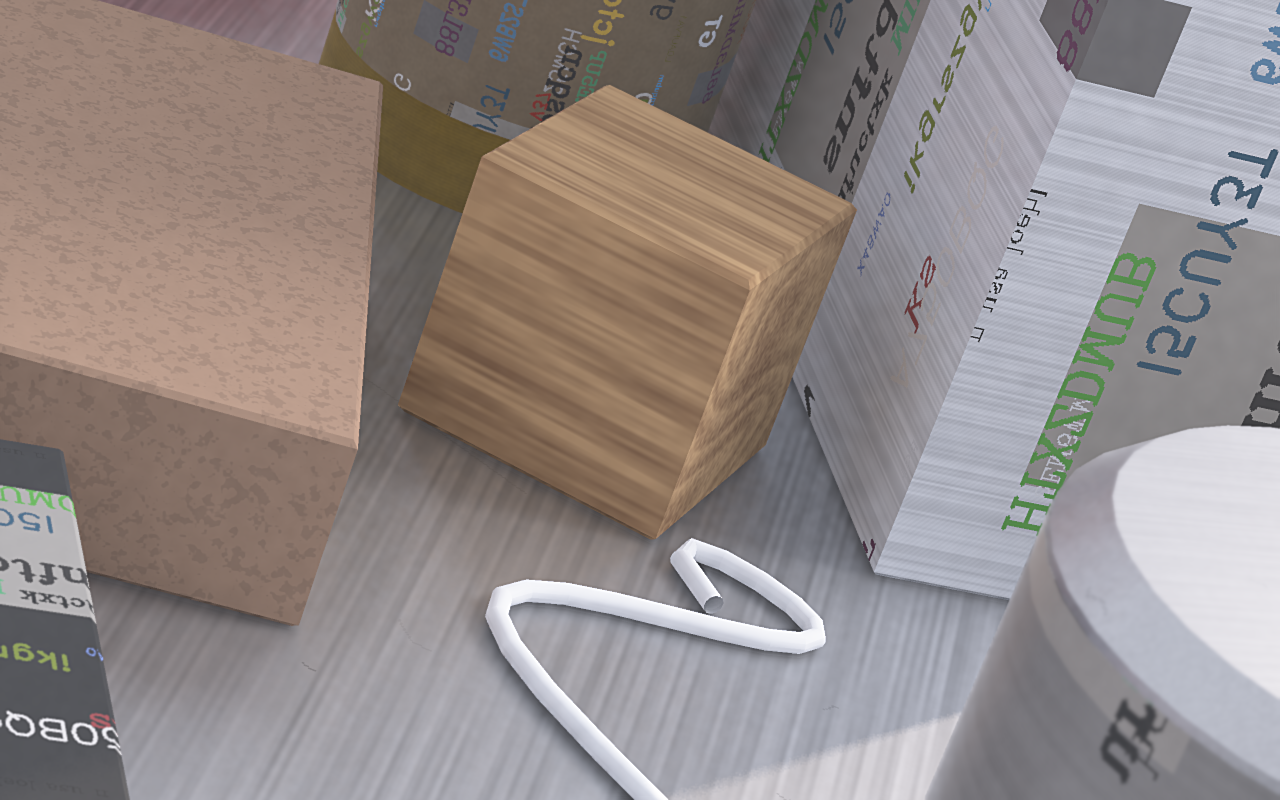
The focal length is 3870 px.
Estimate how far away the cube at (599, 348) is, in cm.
59.2
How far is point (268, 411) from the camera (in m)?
0.487
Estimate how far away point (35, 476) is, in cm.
45.2
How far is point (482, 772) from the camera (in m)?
0.484
